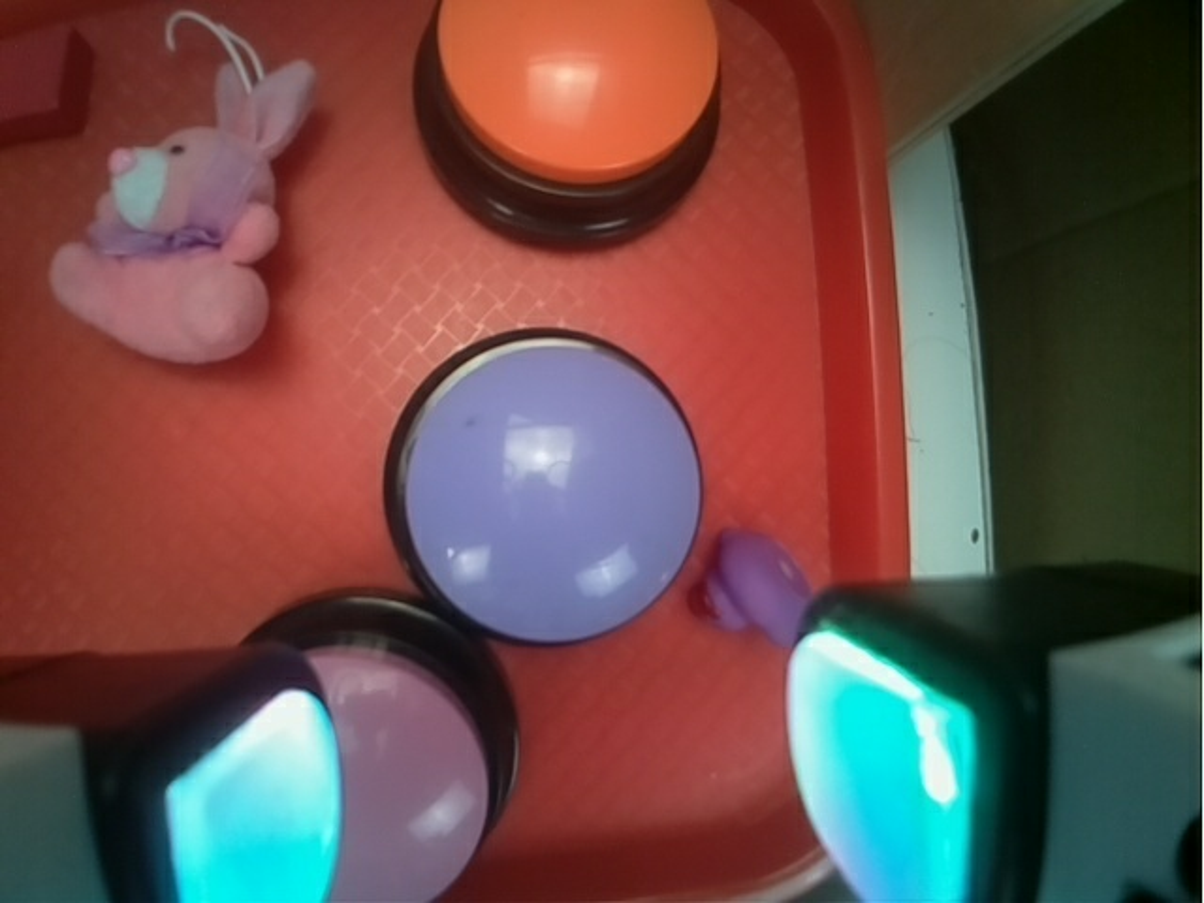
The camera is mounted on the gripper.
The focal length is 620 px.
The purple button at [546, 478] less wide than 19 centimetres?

yep

